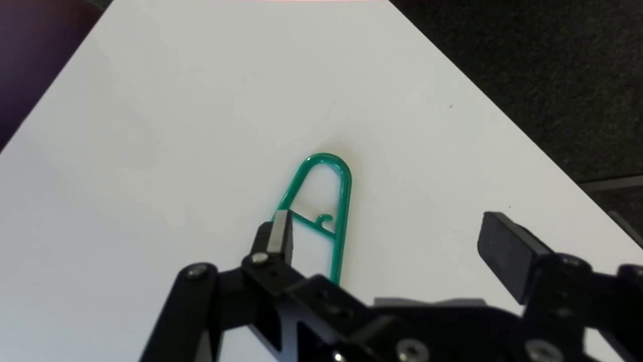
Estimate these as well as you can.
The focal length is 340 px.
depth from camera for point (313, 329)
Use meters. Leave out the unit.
0.085
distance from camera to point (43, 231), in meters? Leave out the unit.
0.334
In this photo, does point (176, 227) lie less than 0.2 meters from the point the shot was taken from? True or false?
False
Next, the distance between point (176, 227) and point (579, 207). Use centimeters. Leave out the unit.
34.4
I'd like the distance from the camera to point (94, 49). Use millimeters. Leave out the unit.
304
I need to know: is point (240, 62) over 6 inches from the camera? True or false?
True
